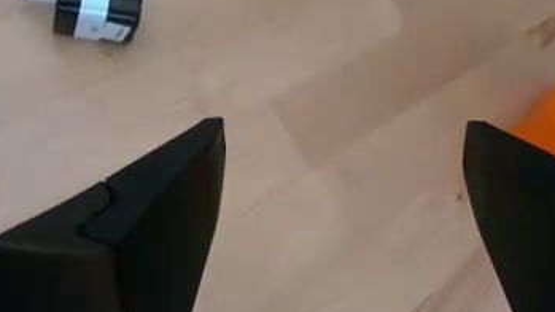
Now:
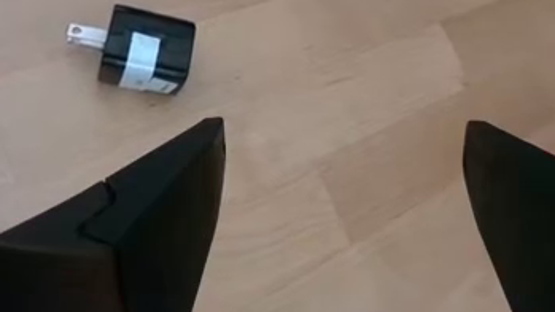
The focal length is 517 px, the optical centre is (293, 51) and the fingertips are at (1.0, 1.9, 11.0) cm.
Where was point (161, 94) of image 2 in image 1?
[115, 42]
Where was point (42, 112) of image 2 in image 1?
out of view
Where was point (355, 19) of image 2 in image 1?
out of view
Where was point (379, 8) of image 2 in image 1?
out of view
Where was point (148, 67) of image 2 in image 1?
[101, 12]
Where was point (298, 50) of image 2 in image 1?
[246, 0]
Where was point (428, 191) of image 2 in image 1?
[379, 121]
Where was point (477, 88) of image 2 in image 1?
[416, 31]
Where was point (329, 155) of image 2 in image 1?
[283, 92]
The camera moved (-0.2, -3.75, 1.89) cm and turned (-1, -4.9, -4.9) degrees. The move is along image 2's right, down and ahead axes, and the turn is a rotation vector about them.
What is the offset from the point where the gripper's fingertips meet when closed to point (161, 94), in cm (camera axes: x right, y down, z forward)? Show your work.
Match in image 1: (115, 42)
Lens distortion: small
Without the rotation = (115, 42) rotated by (1, 4.9, 4.9) degrees = (165, 20)
Shift in y = 20 − 94 = -74 px
Pixels from centre = 20 − 51 = -31 px
Depth = (focal length × move down − pixels from centre × move ahead) ÷ shift = (517 × (-3.75) − (-31) × 1.89) ÷ (-74) = (-1938.75 − (-58.59)) ÷ (-74) = -1880.16 ÷ (-74) = 25.4 cm
Right of the camera = (x − centre x) × depth ÷ focal length = (161 − 293) × 25.4 ÷ 517 = -6.5 cm
Down from the camera = (y − centre y) × depth ÷ focal length = (94 − 51) × 25.4 ÷ 517 = 2.1 cm
From the fingertips = (right, down, depth) − fingertips = (-6.5, 2.1, 25.4) − (1.0, 1.9, 11.0) = (-7.5, 0.2, 14.4) cm
Between the fingers? no
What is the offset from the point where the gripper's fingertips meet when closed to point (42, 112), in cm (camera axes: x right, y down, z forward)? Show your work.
Match in image 1: out of view, so can't triangulate
Depth ≈ 23.5 cm
Right of the camera = (x − centre x) × depth ÷ focal length = (42 − 293) × 23.5 ÷ 517 = -11.4 cm
Down from the camera = (y − centre y) × depth ÷ focal length = (112 − 51) × 23.5 ÷ 517 = 2.8 cm
From the fingertips = (right, down, depth) − fingertips = (-11.4, 2.8, 23.5) − (1.0, 1.9, 11.0) = (-12.4, 0.9, 12.5) cm
Between the fingers? no
